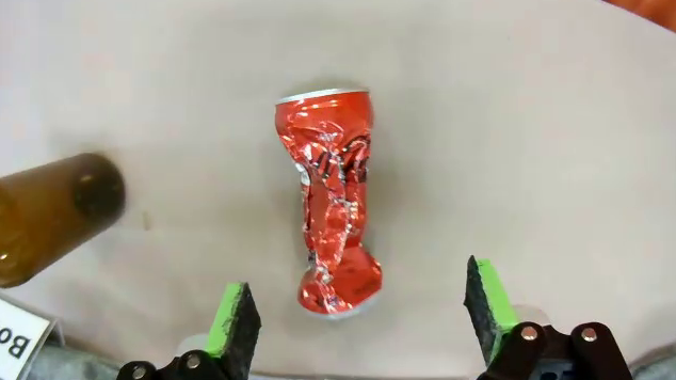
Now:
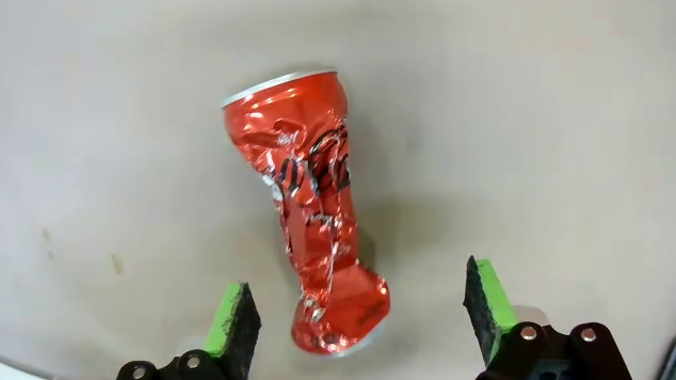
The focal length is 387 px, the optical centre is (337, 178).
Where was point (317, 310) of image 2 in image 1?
[325, 275]
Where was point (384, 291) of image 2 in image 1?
[377, 272]
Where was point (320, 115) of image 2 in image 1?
[354, 123]
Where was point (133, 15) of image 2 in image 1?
[202, 9]
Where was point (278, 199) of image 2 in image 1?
[306, 183]
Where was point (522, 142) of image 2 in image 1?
[506, 169]
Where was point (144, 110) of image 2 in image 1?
[199, 92]
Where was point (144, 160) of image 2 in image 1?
[191, 134]
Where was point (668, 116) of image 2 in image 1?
[637, 167]
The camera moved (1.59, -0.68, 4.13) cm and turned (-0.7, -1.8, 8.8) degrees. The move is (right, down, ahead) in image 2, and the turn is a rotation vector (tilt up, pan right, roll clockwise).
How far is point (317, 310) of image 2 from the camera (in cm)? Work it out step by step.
Match in image 1: (325, 275)
Lens distortion: small
Corrected for the turn = (325, 275) rotated by (0.7, 1.8, -8.8) degrees = (352, 270)
Shift in y = 270 - 310 = -40 px
Pixels from centre = 270 - 178 = 92 px
Depth = (focal length * move down - pixels from centre * move ahead) / shift = (387 * (-0.68) - 92 * 4.13) / (-40) = (-263.16 - 379.96) / (-40) = -643.12 / (-40) = 16.1 cm
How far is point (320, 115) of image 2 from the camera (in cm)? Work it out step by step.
Match in image 1: (354, 123)
Lens distortion: small
Corrected for the turn = (354, 123) rotated by (0.7, 1.8, -8.8) degrees = (357, 115)
Shift in x = 357 - 320 = 37 px
Pixels from centre = 357 - 337 = 20 px
Depth = (focal length * move right - pixels from centre * move ahead) / shift = (387 * 1.59 - 20 * 4.13) / 37 = (615.33 - 82.6) / 37 = 532.73 / 37 = 14.4 cm
